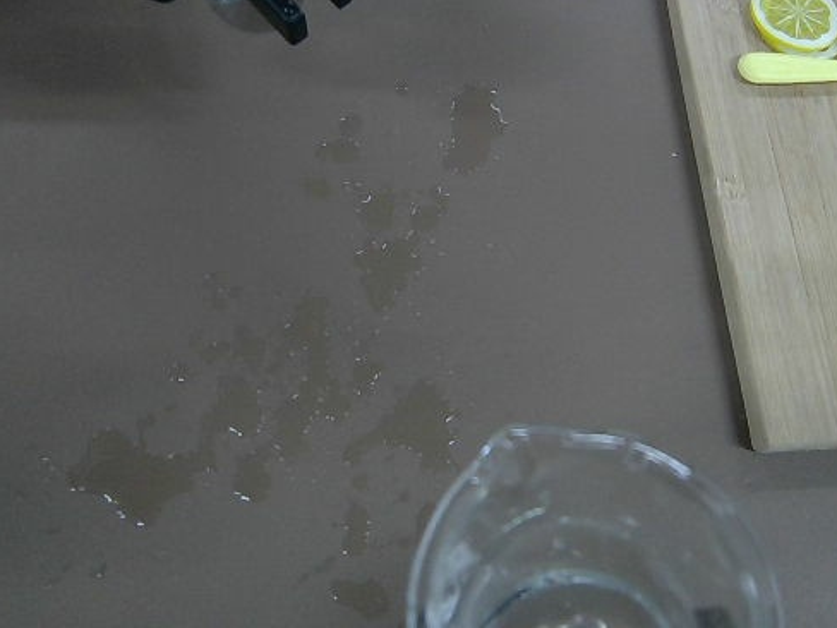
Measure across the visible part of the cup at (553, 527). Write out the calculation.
Actual size ≈ 15.6 cm
Endpoints: (427, 527), (746, 527)
Size in pixels = 746 - 427 = 319 px
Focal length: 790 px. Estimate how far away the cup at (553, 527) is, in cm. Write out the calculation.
Depth = focal length × actual size / size in pixels = 790 × 15.6 / 319 = 38.6 cm
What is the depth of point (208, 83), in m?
0.461
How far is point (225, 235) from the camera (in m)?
0.423
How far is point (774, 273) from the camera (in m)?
0.434
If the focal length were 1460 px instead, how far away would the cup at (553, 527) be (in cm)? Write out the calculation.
Depth = focal length × actual size / size in pixels = 1460 × 15.6 / 319 = 71.4 cm
